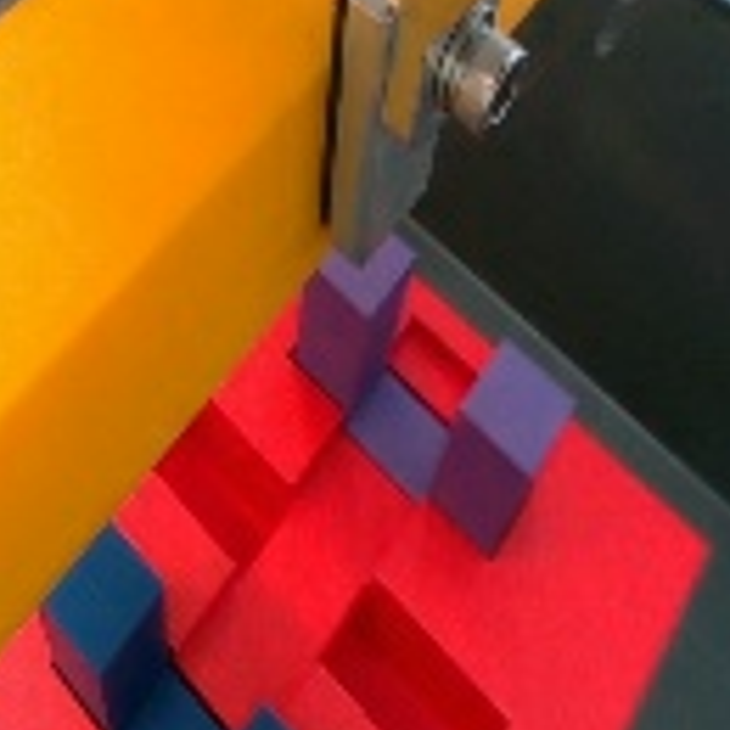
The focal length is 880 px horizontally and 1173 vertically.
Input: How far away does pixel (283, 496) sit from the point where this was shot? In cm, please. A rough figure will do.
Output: Pixel (283, 496) sits about 37 centimeters away.
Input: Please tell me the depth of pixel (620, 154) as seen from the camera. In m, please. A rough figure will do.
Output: Maybe 0.40 meters.
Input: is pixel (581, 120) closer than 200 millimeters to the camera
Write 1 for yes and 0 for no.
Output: 0
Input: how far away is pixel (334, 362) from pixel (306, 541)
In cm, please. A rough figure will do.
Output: Around 6 centimeters, point to point.
